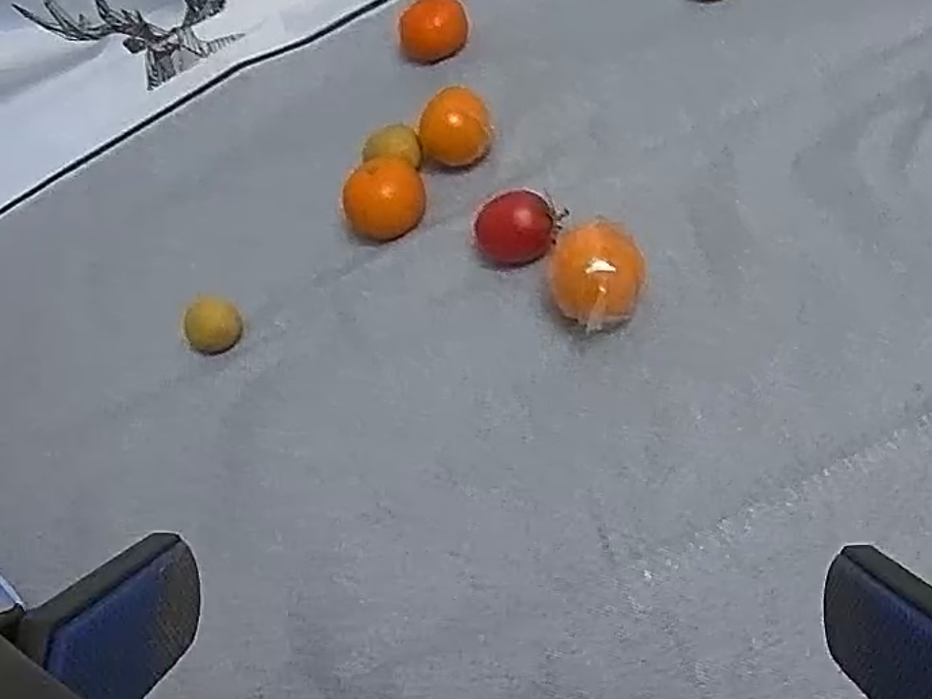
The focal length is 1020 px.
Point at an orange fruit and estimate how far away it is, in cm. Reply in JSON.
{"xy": [383, 195], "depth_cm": 46.3}
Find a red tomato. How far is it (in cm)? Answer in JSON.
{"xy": [518, 226], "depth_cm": 42.8}
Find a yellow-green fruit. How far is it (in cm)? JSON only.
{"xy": [210, 323], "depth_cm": 45.5}
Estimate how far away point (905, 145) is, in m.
0.416
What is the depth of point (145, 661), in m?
0.113
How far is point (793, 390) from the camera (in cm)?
35.6
